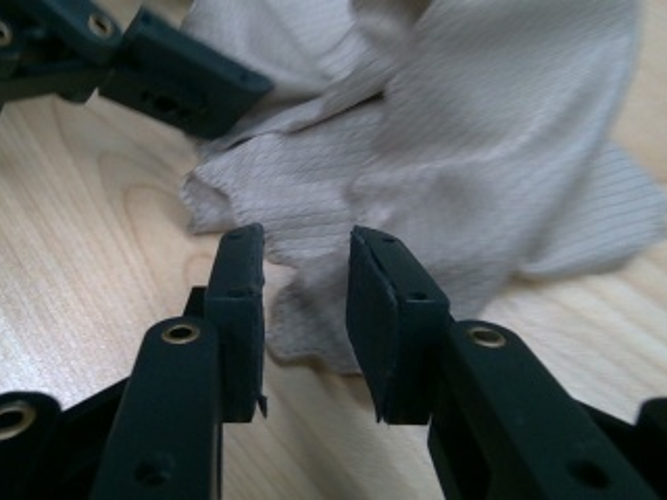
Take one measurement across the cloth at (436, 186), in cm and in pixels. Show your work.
True size ~ 13.3 cm
Edges: (184, 186), (655, 186)
Size in the image = 655 - 184 = 471 px
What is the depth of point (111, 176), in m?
0.130
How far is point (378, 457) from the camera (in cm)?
10.2
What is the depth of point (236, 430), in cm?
10.5
